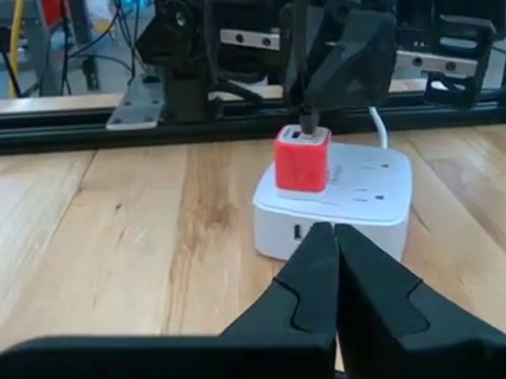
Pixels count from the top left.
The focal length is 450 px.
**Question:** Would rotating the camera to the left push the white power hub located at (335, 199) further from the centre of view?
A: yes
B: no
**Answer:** A

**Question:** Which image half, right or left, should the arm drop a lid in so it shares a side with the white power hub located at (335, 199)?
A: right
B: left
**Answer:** A

